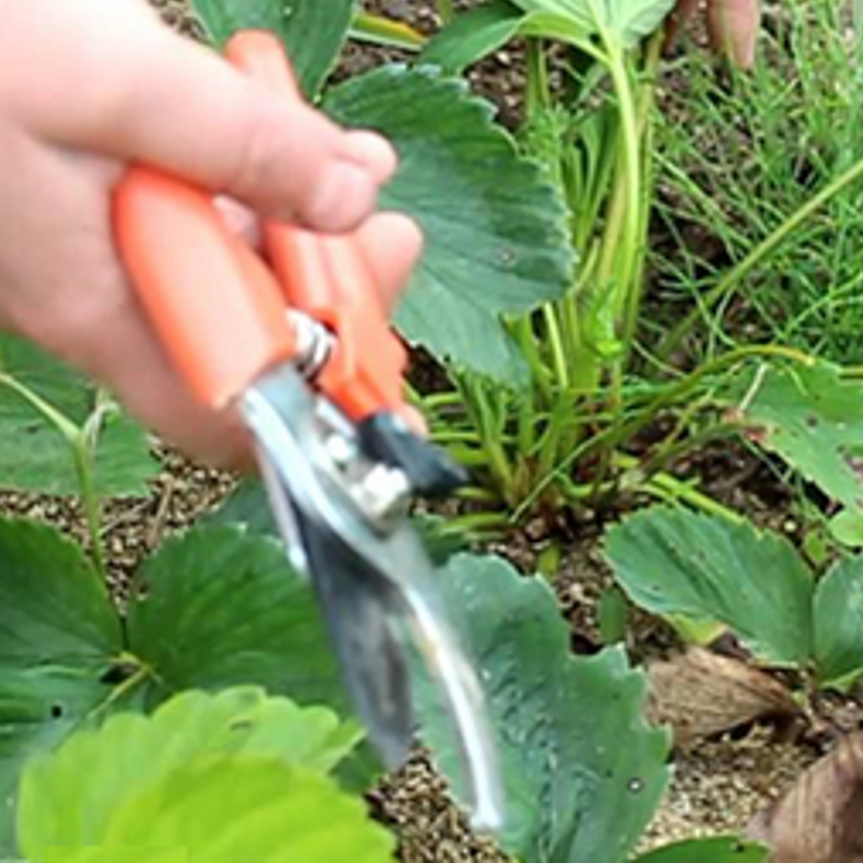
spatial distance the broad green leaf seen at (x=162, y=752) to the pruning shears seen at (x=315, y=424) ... 7.5 cm.
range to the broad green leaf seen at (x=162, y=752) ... 70.5 cm.
